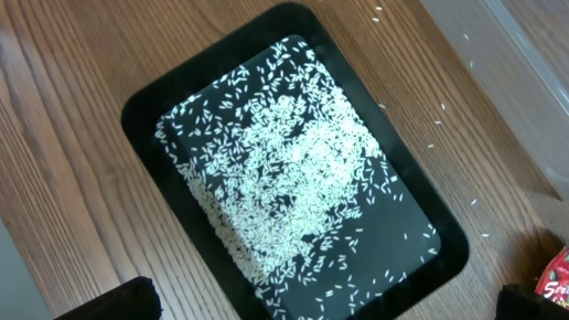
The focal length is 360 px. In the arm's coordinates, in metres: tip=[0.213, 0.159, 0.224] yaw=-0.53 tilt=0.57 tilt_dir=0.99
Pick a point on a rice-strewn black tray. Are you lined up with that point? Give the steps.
Rice-strewn black tray: at (411, 213)
Spot straight below the gripper: (318, 236)
Offset right in the image ~ 0.085 m
Offset up in the image ~ 0.021 m
Image right, in the arm's axes = (cos(yaw), sin(yaw)) = (cos(-0.53), sin(-0.53)) = (0.863, -0.506)
Image up, in the arm's axes = (-sin(yaw), cos(yaw)) = (0.506, 0.863)
Move = offset right * image right + offset up * image up = 0.085 * (0.863, -0.506) + 0.021 * (0.506, 0.863) = (0.084, -0.025) m
Target = tip + move = (0.213, 0.159) + (0.084, -0.025) = (0.297, 0.134) m
Length of the move = sqrt(0.084**2 + (-0.025)**2) = 0.088 m
Lined up (within 0.02 m)? 0.088 >= 0.02, so no
